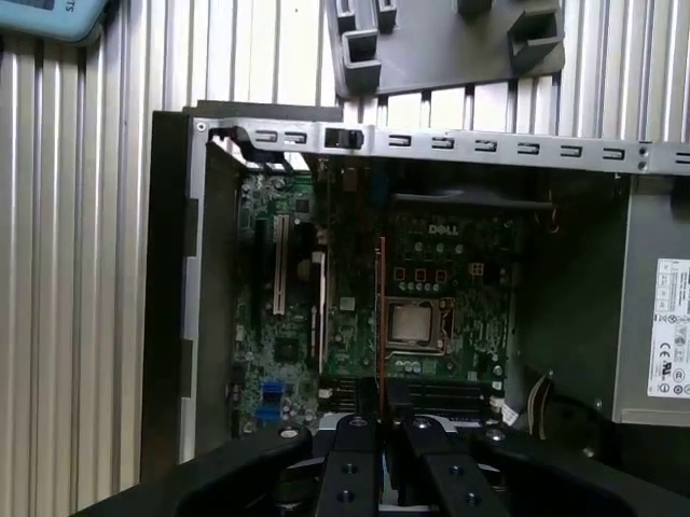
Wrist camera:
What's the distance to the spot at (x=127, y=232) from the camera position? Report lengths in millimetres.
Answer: 392
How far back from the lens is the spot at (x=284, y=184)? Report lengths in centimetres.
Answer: 37.7
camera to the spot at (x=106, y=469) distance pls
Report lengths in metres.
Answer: 0.401
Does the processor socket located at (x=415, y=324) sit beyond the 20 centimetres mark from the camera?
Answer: Yes
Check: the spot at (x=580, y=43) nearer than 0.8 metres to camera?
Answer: Yes
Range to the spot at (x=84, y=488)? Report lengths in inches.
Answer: 15.8
